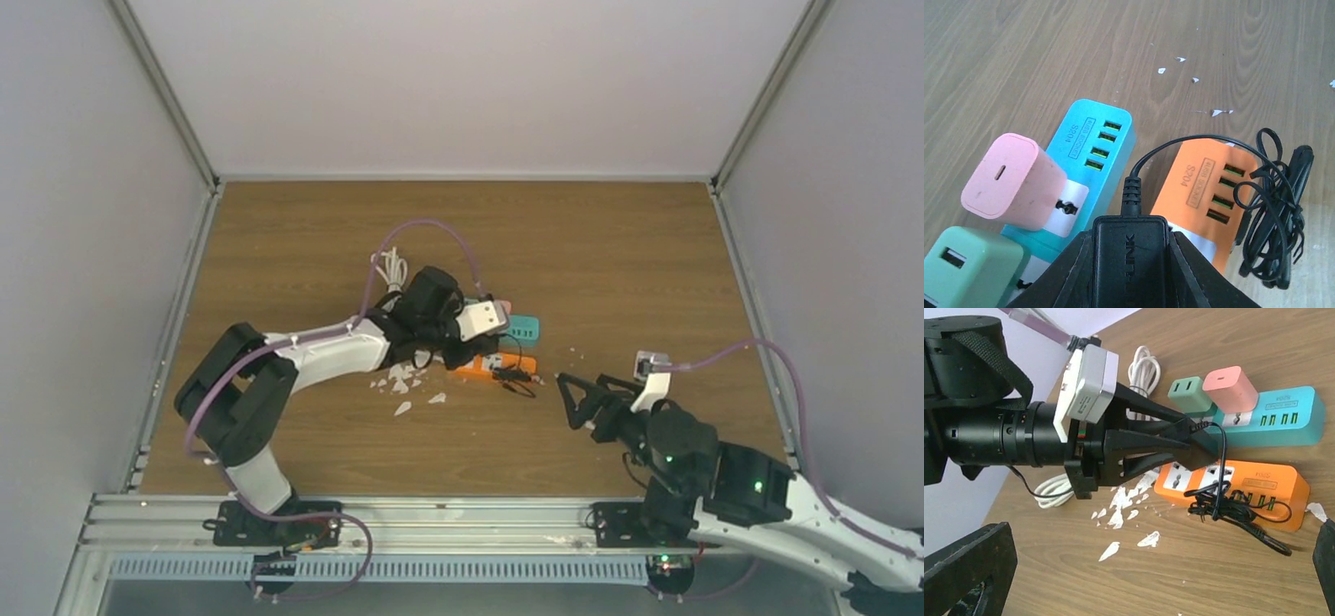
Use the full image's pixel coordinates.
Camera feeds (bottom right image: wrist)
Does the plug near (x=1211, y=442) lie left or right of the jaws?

right

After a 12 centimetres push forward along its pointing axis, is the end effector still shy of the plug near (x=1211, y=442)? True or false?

true

